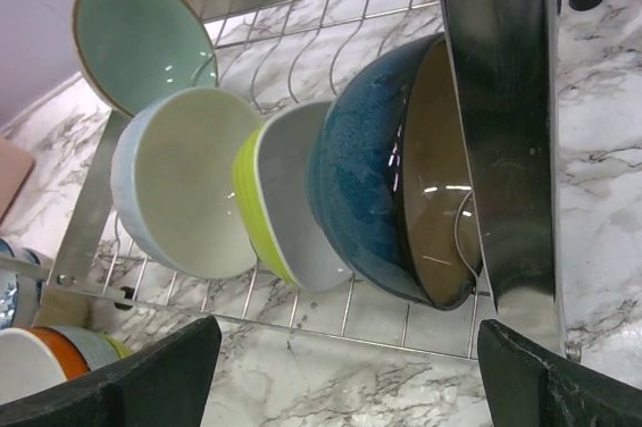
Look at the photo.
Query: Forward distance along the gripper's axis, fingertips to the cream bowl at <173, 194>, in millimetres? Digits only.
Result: 122
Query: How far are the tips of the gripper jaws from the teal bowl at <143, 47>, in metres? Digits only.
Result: 0.339
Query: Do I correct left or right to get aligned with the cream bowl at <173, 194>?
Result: left
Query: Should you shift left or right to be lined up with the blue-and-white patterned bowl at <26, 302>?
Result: left
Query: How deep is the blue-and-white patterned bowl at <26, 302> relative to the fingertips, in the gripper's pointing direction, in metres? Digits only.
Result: 0.140
